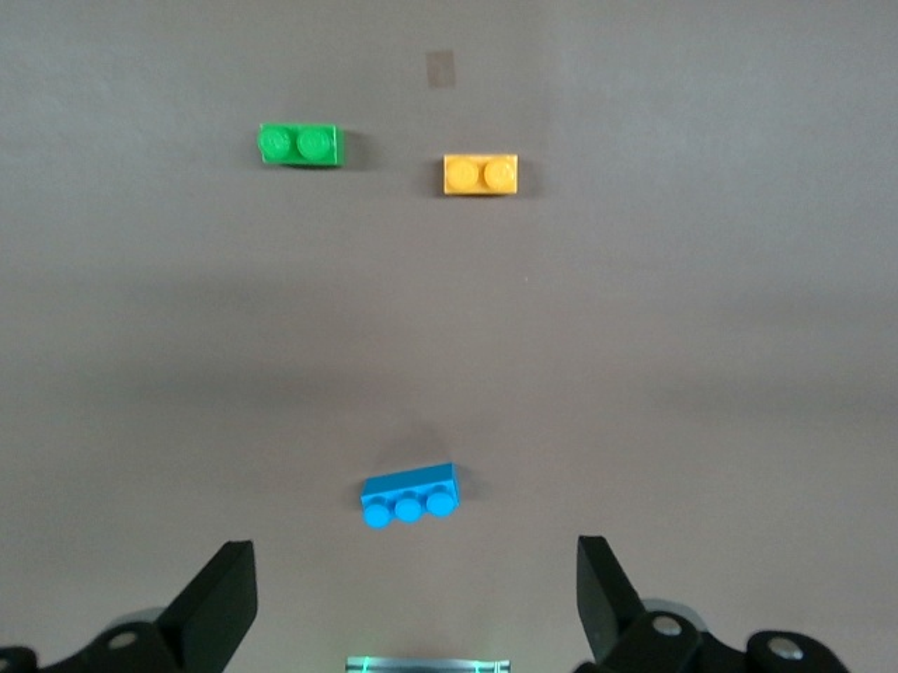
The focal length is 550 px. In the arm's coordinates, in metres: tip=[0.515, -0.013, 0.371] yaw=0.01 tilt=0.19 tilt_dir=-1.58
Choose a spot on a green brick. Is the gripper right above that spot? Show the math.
Green brick: pixel (285, 143)
Where the gripper would land: (443, 300)
Error right in the image ≈ -0.126 m
Error up in the image ≈ 0.142 m
Image right, in the arm's axes = (cos(yaw), sin(yaw)) = (cos(0.01), sin(0.01)) = (1.000, 0.010)
Image up, in the arm's axes = (-sin(yaw), cos(yaw)) = (-0.010, 1.000)
Move = error right · image right + error up · image up = -0.126 · (1.000, 0.010) + 0.142 · (-0.010, 1.000) = (-0.127, 0.141) m
Target = tip + move = (0.515, -0.013) + (-0.127, 0.141) = (0.388, 0.128) m
Distance to move = √((-0.127)² + 0.141²) = 0.190 m
Lined up (within 0.02 m)? 0.190 ≥ 0.02, so no
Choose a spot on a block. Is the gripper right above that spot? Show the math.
Block: pixel (400, 497)
Where the gripper would land: (443, 300)
Error right in the image ≈ -0.047 m
Error up in the image ≈ -0.191 m
Image right, in the arm's axes = (cos(yaw), sin(yaw)) = (cos(0.01), sin(0.01)) = (1.000, 0.010)
Image up, in the arm's axes = (-sin(yaw), cos(yaw)) = (-0.010, 1.000)
Move = error right · image right + error up · image up = -0.047 · (1.000, 0.010) + (-0.191) · (-0.010, 1.000) = (-0.045, -0.191) m
Target = tip + move = (0.515, -0.013) + (-0.045, -0.191) = (0.470, -0.204) m
Distance to move = √((-0.045)² + (-0.191)²) = 0.196 m
Lined up (within 0.02 m)? 0.196 ≥ 0.02, so no
